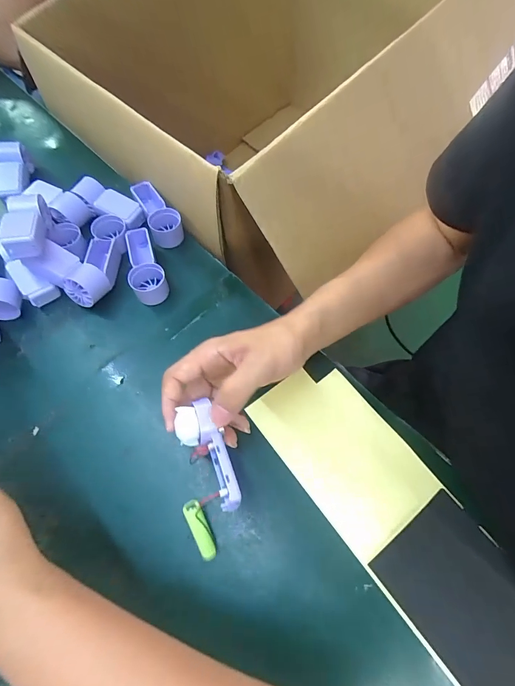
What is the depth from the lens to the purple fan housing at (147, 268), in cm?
40.2
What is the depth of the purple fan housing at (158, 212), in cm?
43.9
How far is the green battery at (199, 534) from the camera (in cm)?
28.3
